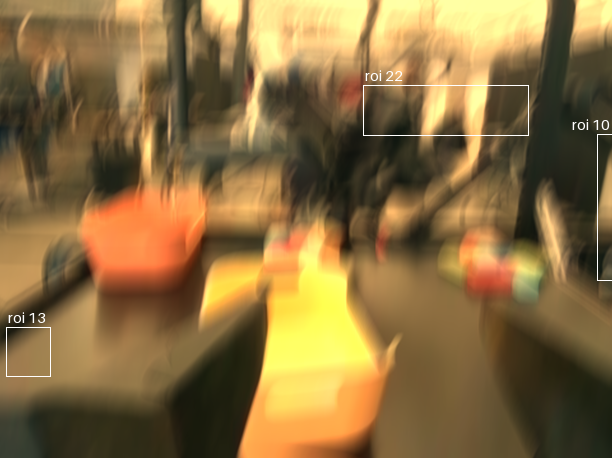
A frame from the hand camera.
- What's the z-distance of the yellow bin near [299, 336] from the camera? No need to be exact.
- 454 millimetres
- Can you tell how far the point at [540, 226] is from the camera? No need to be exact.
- 717 millimetres
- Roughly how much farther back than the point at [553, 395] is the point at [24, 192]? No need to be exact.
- 3846 millimetres
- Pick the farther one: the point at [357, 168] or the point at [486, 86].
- The point at [486, 86]
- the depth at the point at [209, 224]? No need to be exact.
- 842 millimetres
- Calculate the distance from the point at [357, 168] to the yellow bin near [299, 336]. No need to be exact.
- 340 millimetres
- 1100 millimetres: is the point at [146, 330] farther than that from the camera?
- No
